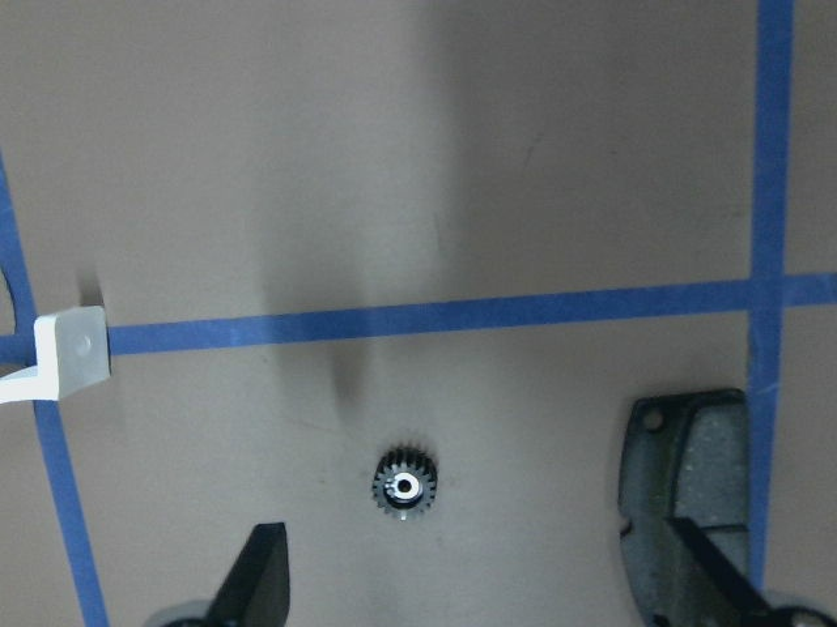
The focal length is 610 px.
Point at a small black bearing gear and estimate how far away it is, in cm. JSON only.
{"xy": [406, 480], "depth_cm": 20.4}
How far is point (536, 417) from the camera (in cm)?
20.4
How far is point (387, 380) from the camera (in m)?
0.20
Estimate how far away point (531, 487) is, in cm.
21.0
